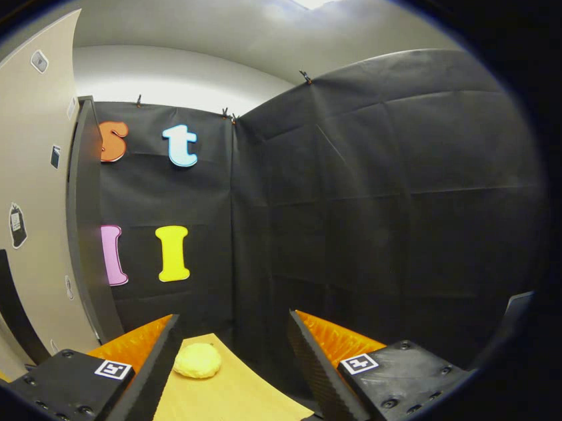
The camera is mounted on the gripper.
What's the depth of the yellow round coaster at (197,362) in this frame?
40.7cm or so.
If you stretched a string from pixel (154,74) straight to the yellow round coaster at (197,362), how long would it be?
It comes to 150.5cm.
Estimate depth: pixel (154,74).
The camera is 82.2cm from pixel (154,74).
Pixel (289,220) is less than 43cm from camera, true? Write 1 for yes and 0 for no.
0
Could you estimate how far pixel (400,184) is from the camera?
52.2cm or so.
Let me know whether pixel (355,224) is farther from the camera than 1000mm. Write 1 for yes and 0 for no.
0
